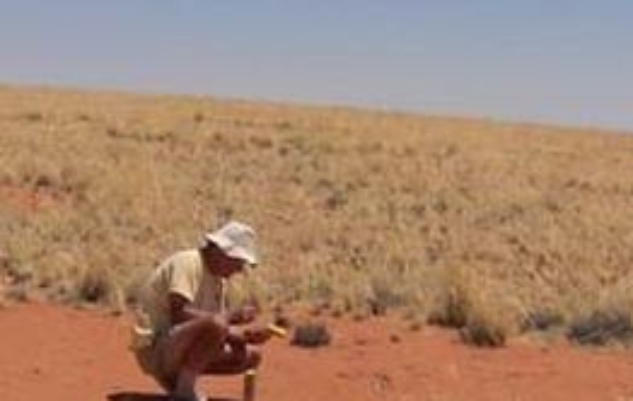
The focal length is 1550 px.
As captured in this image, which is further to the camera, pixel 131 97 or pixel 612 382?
pixel 131 97

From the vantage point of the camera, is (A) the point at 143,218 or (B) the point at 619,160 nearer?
(A) the point at 143,218

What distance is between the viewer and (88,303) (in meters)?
13.6

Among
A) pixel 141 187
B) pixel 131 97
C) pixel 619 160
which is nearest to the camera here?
pixel 141 187

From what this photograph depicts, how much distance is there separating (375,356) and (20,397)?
346 cm

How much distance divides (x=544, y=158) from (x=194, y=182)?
16301mm

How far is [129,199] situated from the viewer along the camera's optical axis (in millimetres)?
20084

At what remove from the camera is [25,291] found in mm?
13758

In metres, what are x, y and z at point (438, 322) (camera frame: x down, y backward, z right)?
(1.08, -13.74, 1.08)

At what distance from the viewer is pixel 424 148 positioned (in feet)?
120

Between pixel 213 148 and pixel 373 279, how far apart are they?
1712 centimetres

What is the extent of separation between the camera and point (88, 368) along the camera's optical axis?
36.0 feet

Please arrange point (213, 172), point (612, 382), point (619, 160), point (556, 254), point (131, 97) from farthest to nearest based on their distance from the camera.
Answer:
1. point (131, 97)
2. point (619, 160)
3. point (213, 172)
4. point (556, 254)
5. point (612, 382)

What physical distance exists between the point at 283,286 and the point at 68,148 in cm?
1437

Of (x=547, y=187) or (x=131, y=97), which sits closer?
(x=547, y=187)

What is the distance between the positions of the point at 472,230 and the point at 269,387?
933 centimetres

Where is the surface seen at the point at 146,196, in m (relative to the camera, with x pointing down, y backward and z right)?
(-0.05, -20.30, -2.23)

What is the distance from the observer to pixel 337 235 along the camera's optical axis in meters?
18.5

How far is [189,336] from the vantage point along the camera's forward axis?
9582 millimetres

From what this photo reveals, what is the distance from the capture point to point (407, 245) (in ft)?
58.0

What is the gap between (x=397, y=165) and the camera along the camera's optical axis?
98.4 feet

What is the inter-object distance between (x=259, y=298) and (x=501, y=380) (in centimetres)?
337

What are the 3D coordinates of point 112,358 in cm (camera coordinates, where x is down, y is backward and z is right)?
(117, -1142, -151)
